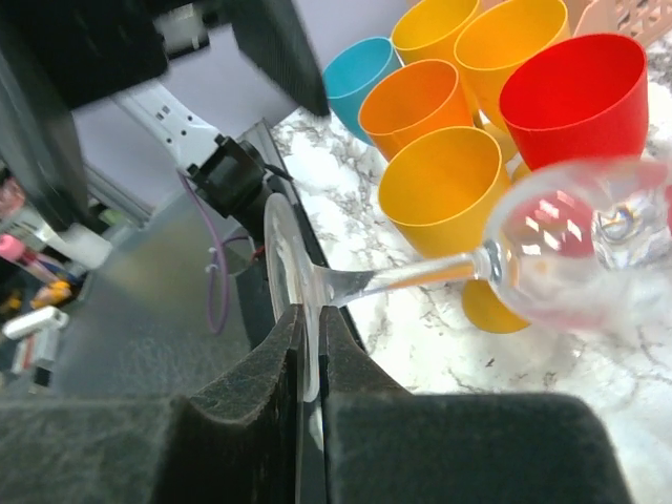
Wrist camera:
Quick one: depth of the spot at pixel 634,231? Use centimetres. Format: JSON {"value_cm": 15.2}
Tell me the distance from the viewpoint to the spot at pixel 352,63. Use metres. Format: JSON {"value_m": 0.463}
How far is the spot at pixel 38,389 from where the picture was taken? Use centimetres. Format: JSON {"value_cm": 71.4}
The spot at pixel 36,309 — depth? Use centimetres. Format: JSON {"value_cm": 83.9}
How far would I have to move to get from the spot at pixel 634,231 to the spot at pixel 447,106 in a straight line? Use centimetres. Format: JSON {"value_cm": 20.6}
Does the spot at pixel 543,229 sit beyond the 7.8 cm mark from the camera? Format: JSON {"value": true}
